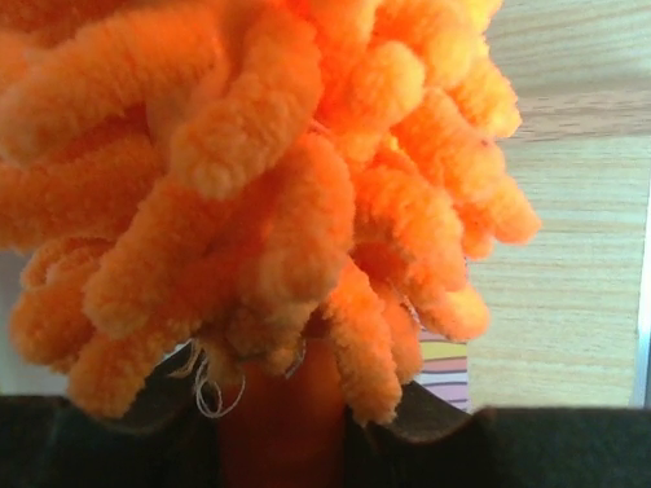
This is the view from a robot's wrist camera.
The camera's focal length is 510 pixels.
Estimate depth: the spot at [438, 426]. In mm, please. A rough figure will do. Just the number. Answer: 75
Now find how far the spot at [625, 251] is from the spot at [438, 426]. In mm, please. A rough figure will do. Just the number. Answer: 222
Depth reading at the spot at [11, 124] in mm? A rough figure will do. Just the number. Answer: 61
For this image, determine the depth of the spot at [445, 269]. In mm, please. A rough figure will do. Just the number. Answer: 79
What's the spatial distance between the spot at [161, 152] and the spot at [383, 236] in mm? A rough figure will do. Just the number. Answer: 34
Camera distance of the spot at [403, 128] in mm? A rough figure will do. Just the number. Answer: 77
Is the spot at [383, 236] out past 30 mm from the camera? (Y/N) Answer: Y
